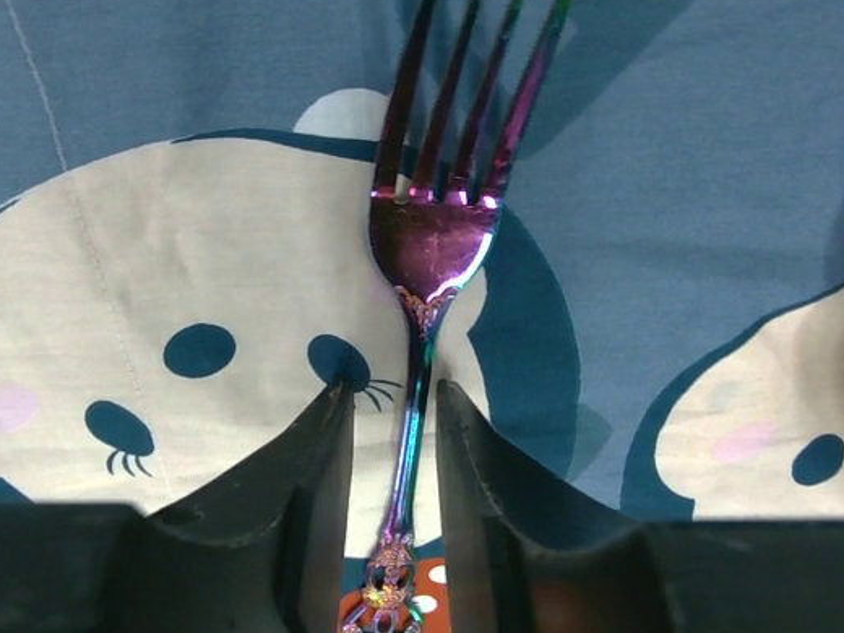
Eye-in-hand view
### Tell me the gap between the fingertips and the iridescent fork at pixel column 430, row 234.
47 mm from the fingertips.

